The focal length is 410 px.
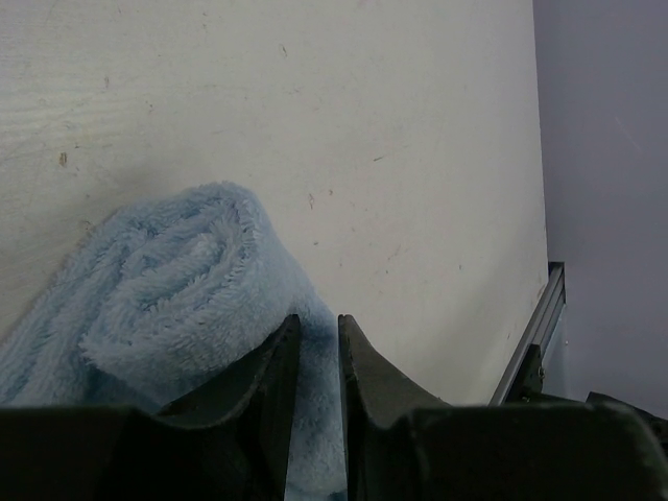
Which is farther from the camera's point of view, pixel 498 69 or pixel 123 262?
pixel 498 69

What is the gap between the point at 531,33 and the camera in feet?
1.582

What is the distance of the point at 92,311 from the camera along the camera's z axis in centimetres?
10.9

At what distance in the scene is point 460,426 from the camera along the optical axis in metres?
0.033

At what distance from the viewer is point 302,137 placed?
184 millimetres

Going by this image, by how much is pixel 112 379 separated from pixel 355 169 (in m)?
0.149

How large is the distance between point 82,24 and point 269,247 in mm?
82

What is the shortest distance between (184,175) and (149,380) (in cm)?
7.0

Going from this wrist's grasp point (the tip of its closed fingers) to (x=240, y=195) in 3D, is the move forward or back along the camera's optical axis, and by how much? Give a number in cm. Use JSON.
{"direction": "back", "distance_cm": 2.8}

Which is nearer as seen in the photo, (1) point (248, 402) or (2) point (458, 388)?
(1) point (248, 402)

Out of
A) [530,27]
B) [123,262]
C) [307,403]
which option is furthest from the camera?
[530,27]

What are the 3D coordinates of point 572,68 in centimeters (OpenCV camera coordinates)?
(30.6, -24.5, 53.1)

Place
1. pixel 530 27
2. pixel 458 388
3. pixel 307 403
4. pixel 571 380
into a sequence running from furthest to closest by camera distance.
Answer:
pixel 571 380
pixel 530 27
pixel 458 388
pixel 307 403

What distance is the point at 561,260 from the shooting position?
25.53 inches

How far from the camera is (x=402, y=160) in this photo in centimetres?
25.4

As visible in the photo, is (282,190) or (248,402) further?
(282,190)

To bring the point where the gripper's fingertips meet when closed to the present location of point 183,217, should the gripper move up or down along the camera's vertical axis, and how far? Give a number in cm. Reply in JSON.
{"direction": "up", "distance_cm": 3.5}

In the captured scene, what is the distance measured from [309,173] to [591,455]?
16.9cm

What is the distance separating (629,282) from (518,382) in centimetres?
29.5

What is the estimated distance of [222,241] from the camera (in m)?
0.113

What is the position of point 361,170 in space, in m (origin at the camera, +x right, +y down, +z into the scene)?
(0.011, -0.045, 0.220)

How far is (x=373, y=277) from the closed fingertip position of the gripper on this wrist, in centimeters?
9.0

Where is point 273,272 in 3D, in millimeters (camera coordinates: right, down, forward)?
(-20, 6, 122)

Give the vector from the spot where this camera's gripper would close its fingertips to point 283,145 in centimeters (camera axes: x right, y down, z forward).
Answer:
(-1.7, -7.1, 2.7)

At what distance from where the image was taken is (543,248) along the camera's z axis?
0.568 m

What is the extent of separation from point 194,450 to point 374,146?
20.5 centimetres

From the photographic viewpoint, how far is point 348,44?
20.7cm
